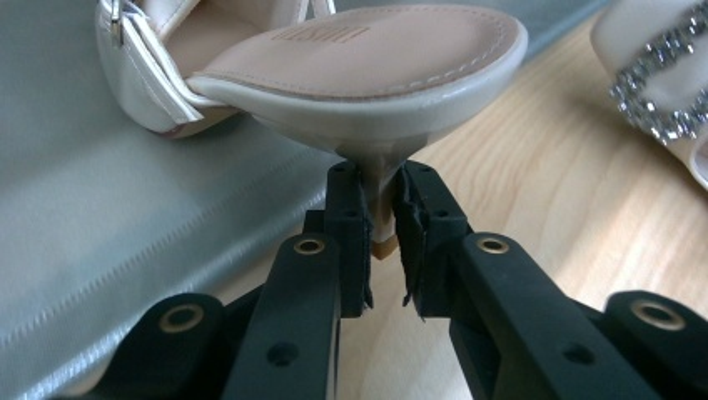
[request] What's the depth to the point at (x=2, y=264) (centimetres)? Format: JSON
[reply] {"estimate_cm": 13.6}
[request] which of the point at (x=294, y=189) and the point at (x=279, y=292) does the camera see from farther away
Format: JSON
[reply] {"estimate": "point at (x=294, y=189)"}
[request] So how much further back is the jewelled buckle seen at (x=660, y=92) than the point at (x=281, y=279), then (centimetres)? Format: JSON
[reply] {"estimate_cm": 8.7}
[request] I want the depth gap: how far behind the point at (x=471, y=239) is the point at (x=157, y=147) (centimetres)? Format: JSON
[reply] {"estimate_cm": 8.6}
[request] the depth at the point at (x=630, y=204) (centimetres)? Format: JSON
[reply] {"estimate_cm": 17.4}
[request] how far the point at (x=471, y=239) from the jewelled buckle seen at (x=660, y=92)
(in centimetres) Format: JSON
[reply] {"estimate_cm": 14.3}
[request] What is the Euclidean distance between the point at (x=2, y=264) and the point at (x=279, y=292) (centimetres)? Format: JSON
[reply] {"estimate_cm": 13.9}
